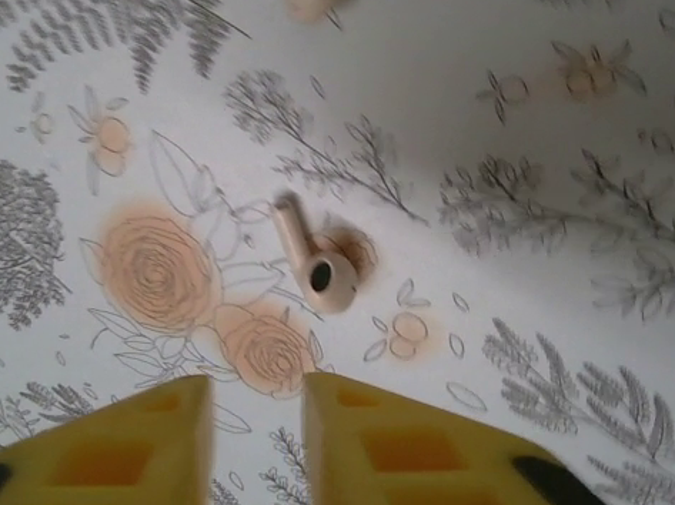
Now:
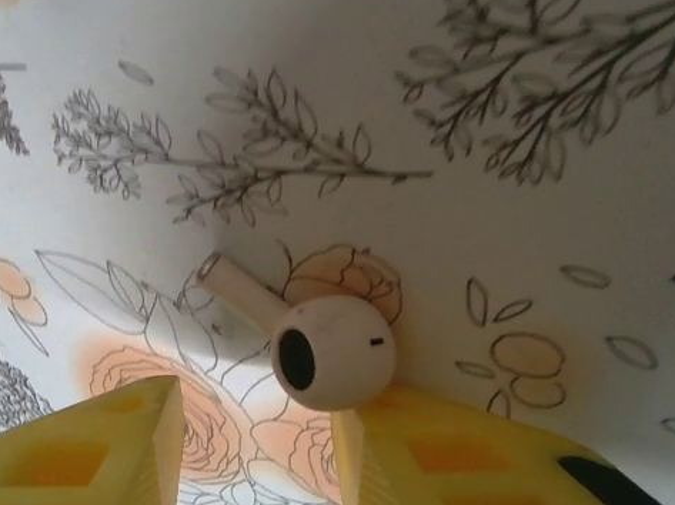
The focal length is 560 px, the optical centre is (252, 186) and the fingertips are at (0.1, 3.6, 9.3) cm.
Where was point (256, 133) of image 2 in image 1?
[359, 155]
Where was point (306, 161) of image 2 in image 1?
[373, 183]
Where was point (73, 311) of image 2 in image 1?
[147, 179]
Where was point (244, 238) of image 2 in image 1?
[310, 200]
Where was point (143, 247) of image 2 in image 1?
[238, 171]
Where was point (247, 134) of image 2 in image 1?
[353, 153]
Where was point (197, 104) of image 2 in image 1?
[339, 123]
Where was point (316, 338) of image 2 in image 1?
[335, 269]
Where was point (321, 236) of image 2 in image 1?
[353, 221]
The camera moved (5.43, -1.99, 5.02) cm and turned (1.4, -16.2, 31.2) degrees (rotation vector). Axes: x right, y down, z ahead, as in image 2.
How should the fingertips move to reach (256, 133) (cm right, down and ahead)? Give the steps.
Match in image 1: (359, 155)
Lens distortion: small
Without the rotation = (359, 155) rotated by (-1.4, 16.2, -31.2) degrees = (496, 65)
Shift in x = 496 - 256 = 240 px
Pixels from centre = 496 - 252 = 244 px
Depth = (focal length · move right - pixels from centre · move ahead) / shift = (560 · 5.43 - 244 · 5.02) / 240 = (3040.8 - 1224.88) / 240 = 1815.92 / 240 = 7.6 cm
Right of the camera = (x - centre x) · depth / focal length = (256 - 252) · 7.6 / 560 = 0.1 cm
Down from the camera = (y - centre y) · depth / focal length = (133 - 186) · 7.6 / 560 = -0.7 cm
From the fingertips = (right, down, depth) - fingertips = (0.1, -0.7, 7.6) - (0.1, 3.6, 9.3) = (0.0, -4.3, -1.7) cm
Between the fingers? no
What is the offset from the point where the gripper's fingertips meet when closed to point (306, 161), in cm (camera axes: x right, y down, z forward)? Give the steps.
Match in image 1: (373, 183)
Lens distortion: small
Without the rotation = (373, 183) rotated by (-1.4, 16.2, -31.2) degrees = (528, 82)
Shift in x = 528 - 306 = 222 px
Pixels from centre = 528 - 252 = 276 px
Depth = (focal length · move right - pixels from centre · move ahead) / shift = (560 · 5.43 - 276 · 5.02) / 222 = (3040.8 - 1385.52) / 222 = 1655.28 / 222 = 7.5 cm
Right of the camera = (x - centre x) · depth / focal length = (306 - 252) · 7.5 / 560 = 0.7 cm
Down from the camera = (y - centre y) · depth / focal length = (161 - 186) · 7.5 / 560 = -0.3 cm
From the fingertips = (right, down, depth) - fingertips = (0.7, -0.3, 7.5) - (0.1, 3.6, 9.3) = (0.6, -3.9, -1.8) cm
Between the fingers? no
